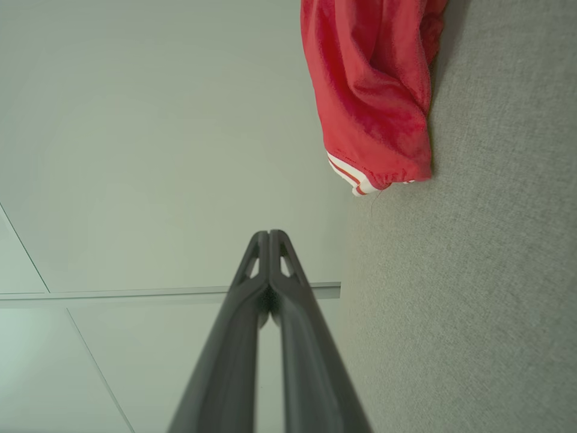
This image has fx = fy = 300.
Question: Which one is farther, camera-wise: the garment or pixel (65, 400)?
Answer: pixel (65, 400)

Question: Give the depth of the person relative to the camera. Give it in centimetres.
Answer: Person not found

